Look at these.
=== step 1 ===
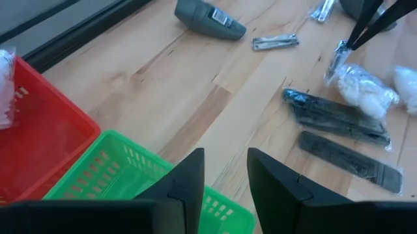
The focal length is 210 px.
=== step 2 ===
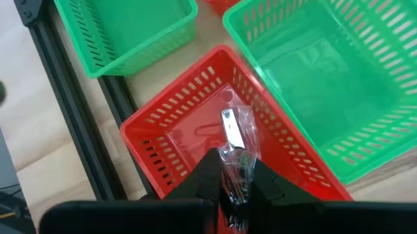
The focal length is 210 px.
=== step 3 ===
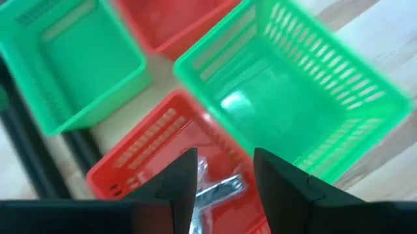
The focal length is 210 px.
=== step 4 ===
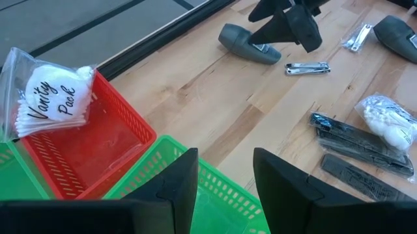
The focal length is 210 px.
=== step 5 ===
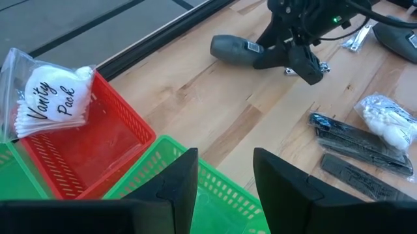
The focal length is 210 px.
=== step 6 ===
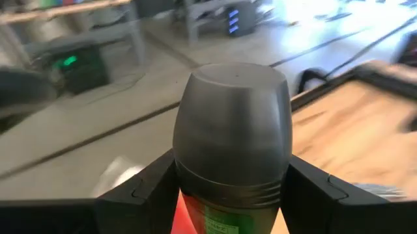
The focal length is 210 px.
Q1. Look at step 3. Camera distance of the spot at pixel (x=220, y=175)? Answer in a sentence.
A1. From where the picture was taken, the spot at pixel (x=220, y=175) is about 21.5 centimeters away.

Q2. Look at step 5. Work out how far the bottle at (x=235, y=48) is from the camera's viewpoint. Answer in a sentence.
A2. Seen from the camera, the bottle at (x=235, y=48) lies at a depth of 35.2 centimeters.

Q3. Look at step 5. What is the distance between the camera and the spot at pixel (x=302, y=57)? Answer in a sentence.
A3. The spot at pixel (x=302, y=57) is at a depth of 26.5 centimeters.

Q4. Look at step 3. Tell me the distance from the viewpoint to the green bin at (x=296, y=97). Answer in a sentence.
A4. Measured from the camera, the green bin at (x=296, y=97) is 21.8 centimeters away.

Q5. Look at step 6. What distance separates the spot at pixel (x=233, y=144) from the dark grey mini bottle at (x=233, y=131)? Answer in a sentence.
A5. The 3D distance between the spot at pixel (x=233, y=144) and the dark grey mini bottle at (x=233, y=131) comes to 0.5 centimeters.

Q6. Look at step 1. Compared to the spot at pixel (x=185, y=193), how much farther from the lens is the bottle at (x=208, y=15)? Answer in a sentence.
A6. Measured from the camera, the bottle at (x=208, y=15) sits behind the spot at pixel (x=185, y=193) by 25.4 centimeters.

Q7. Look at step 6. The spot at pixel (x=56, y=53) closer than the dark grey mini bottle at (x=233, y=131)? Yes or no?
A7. no

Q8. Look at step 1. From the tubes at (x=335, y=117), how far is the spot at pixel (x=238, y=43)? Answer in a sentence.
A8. The distance from the tubes at (x=335, y=117) to the spot at pixel (x=238, y=43) is 18.2 centimeters.

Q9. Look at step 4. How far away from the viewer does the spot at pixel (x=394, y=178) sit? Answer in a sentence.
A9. Relative to the camera, the spot at pixel (x=394, y=178) sits at a depth of 28.3 centimeters.

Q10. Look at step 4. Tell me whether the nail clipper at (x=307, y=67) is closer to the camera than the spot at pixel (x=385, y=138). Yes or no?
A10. no

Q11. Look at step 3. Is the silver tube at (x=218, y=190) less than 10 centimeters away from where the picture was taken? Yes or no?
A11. no

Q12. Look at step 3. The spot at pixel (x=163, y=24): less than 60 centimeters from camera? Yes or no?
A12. yes

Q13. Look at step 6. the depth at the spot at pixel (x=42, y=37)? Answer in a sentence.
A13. The camera is separated from the spot at pixel (x=42, y=37) by 253.7 centimeters.

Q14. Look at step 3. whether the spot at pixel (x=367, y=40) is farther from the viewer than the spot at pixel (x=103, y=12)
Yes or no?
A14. no

